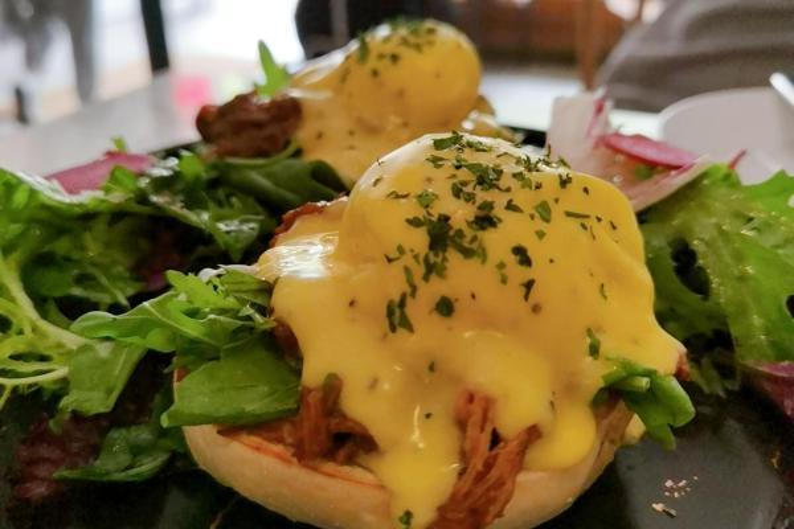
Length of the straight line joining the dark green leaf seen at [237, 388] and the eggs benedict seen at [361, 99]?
14.8 cm
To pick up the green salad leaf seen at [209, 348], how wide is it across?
3.3 cm
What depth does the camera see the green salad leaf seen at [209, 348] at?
27.2 cm
